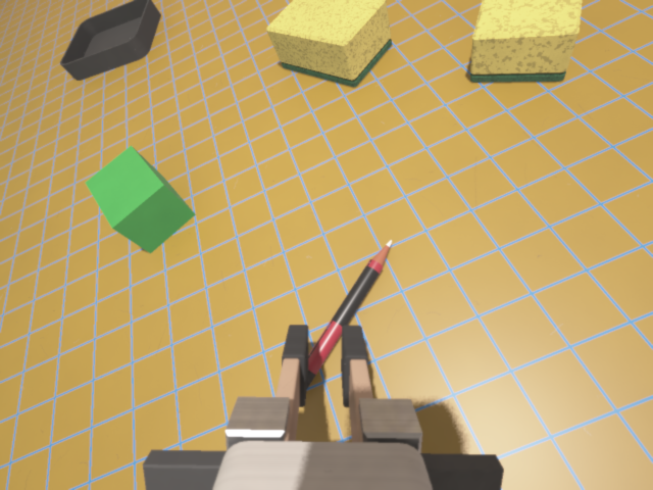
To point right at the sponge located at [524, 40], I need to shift 12 centimetres right and 16 centimetres up.
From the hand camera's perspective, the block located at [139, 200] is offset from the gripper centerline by 6 centimetres up.
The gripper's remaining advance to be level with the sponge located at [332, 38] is 15 centimetres.
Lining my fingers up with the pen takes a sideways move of 1 centimetre right.
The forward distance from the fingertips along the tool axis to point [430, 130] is 11 centimetres.
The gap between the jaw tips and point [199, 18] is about 45 centimetres.
